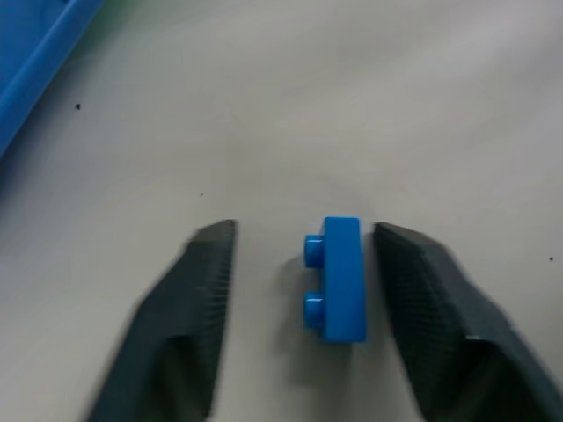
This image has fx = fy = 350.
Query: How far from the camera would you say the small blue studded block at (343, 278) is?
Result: around 9.0 centimeters
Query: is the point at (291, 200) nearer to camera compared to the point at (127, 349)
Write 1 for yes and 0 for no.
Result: 0
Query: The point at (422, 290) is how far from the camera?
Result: around 7.2 centimeters
